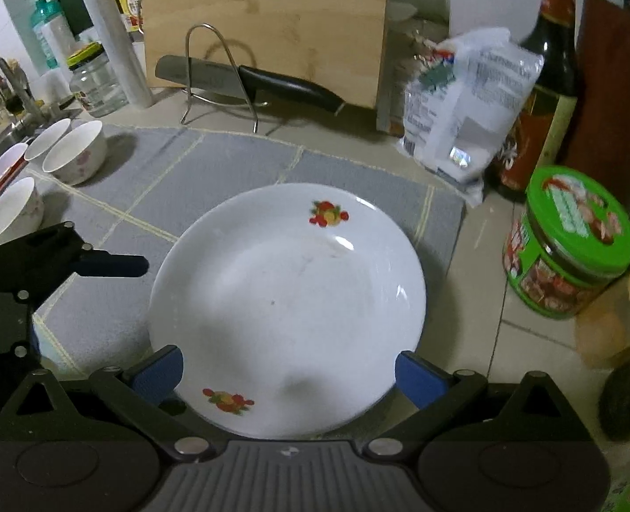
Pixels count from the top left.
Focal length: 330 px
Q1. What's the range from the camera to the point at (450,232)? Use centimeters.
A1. Looks like 26.5 cm.

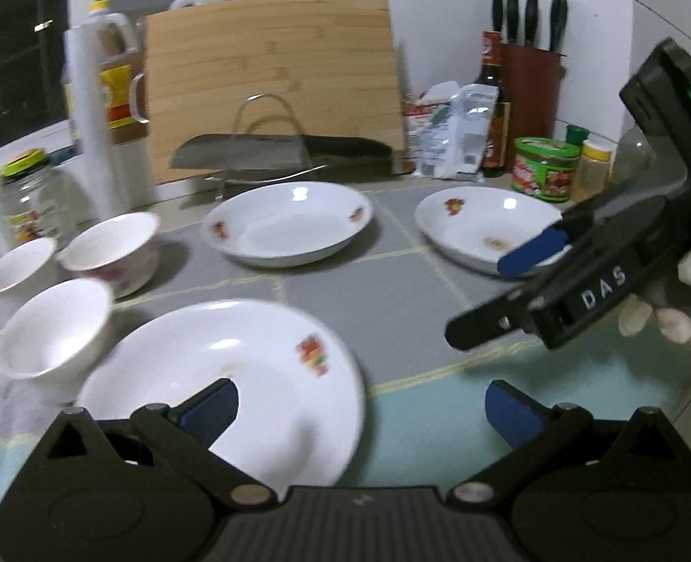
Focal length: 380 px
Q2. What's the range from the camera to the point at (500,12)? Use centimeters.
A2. Looks like 46.6 cm.

